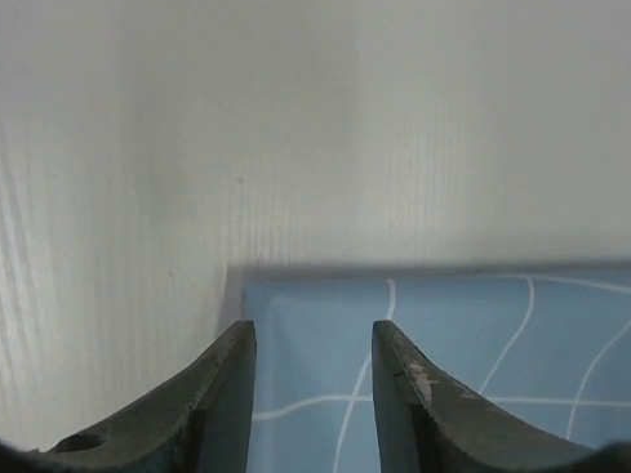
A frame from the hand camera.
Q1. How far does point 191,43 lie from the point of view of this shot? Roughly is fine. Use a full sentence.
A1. Point 191,43 has a depth from the camera of 0.22 m.

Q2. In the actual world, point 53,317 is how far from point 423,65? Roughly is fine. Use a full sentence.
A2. A string stretched from point 53,317 to point 423,65 would measure 0.20 m.

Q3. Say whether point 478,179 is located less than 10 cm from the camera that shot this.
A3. Nope

